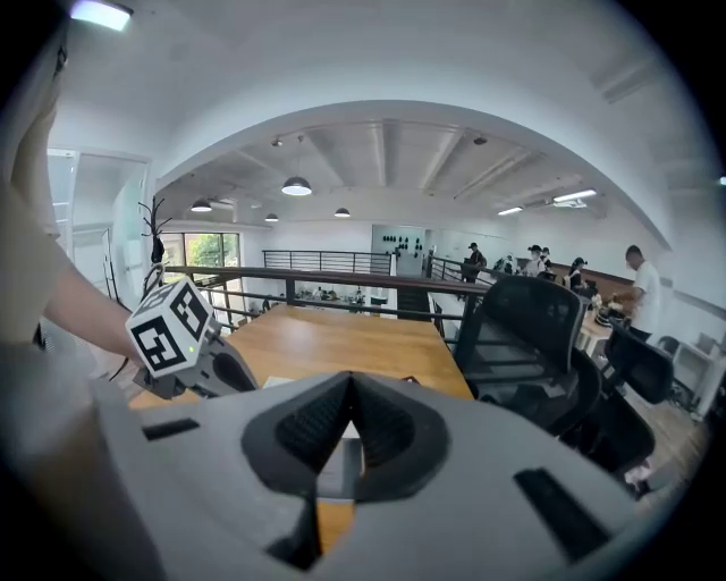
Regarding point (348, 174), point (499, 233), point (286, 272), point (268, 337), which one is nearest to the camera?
point (268, 337)

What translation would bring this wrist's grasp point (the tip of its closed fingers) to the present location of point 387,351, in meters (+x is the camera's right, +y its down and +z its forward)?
(0.136, 0.207, 0.581)

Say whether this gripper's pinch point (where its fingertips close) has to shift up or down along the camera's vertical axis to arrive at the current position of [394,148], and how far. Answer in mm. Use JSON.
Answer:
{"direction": "up", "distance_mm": 3552}

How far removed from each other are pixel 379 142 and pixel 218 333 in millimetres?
4521

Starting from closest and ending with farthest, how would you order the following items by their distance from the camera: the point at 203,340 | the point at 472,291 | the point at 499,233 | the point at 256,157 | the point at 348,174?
the point at 203,340, the point at 472,291, the point at 256,157, the point at 348,174, the point at 499,233

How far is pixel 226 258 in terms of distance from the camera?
5.749 meters

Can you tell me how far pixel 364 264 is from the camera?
21.543 feet

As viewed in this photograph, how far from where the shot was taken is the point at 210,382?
155 millimetres

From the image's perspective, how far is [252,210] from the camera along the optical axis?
18.222ft

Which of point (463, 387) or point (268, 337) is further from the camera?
point (268, 337)

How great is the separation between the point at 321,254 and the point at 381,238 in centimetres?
239.3

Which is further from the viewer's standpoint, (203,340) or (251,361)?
(251,361)

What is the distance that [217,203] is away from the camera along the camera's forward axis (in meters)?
3.774

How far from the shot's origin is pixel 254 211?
5.344 metres

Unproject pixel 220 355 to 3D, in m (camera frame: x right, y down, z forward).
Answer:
(-0.195, 0.096, 0.199)

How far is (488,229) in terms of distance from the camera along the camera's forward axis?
553.4cm

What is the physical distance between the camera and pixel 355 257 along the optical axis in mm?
6471

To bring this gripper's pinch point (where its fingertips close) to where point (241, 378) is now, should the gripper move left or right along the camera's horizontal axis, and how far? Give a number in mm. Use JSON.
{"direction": "left", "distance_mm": 170}

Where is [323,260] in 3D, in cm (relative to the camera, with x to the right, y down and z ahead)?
(-127.0, -111.3, 652.3)

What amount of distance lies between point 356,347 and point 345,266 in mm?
5970

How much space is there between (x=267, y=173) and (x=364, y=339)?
5.682 meters

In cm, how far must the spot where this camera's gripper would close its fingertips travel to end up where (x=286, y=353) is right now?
62.3

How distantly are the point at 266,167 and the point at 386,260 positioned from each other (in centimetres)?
501.1

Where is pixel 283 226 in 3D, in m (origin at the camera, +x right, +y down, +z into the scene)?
(-2.960, -2.528, 6.374)

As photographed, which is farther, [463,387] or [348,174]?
[348,174]

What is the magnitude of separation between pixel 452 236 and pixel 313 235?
5374 millimetres

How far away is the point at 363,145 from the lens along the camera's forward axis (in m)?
3.472
